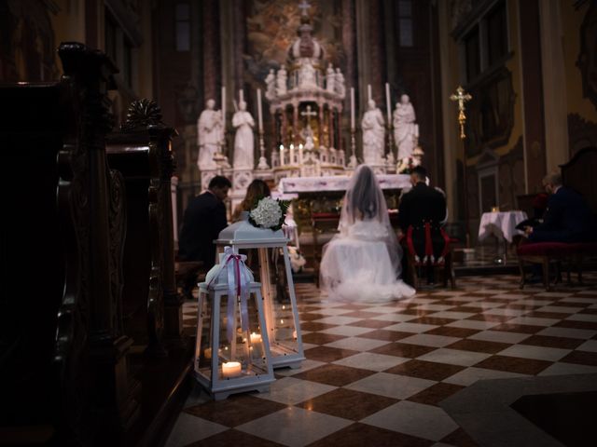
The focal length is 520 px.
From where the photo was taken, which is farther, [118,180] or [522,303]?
[522,303]

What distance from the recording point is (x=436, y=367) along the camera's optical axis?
2973 millimetres

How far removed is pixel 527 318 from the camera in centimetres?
438

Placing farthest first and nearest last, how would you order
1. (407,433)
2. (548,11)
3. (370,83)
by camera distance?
(370,83)
(548,11)
(407,433)

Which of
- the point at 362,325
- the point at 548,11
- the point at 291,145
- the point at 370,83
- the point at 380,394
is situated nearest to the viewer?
the point at 380,394

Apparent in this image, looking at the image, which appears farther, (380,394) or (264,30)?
(264,30)

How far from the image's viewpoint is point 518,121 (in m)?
11.8

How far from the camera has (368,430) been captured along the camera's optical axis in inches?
82.2

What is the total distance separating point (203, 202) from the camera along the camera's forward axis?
564cm

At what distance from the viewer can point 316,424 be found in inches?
86.0

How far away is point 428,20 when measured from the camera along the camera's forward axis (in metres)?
16.7

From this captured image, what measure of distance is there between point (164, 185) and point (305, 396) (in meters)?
1.54

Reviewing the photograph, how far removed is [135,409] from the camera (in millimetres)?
2029

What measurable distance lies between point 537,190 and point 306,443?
10412 millimetres

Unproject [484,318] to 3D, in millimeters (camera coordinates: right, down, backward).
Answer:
(1585, 814, -4402)

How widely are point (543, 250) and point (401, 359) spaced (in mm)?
3580

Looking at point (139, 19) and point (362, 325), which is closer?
point (362, 325)

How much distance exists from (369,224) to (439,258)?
1158 millimetres

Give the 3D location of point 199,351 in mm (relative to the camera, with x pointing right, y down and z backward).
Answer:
(-550, 711, -2863)

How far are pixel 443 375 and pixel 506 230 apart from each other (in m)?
6.25

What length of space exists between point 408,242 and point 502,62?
26.5 feet

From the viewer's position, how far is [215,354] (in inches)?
100

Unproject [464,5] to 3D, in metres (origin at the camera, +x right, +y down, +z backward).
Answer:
(4.70, -6.21, -14.68)
